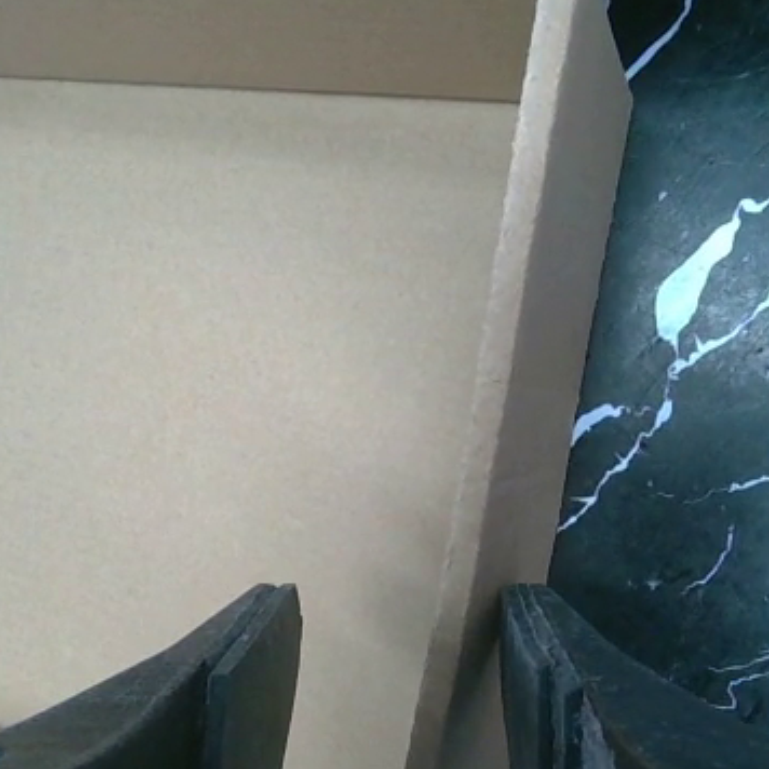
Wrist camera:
What's the forward offset of the box at (176, 292) from the fingertips along the tool axis? Tell me briefly.
About 9.3 centimetres along the axis.
Looking at the image, is the box at (176, 292) situated on the gripper's left or right? Tell me briefly.
Going by the photo, left.
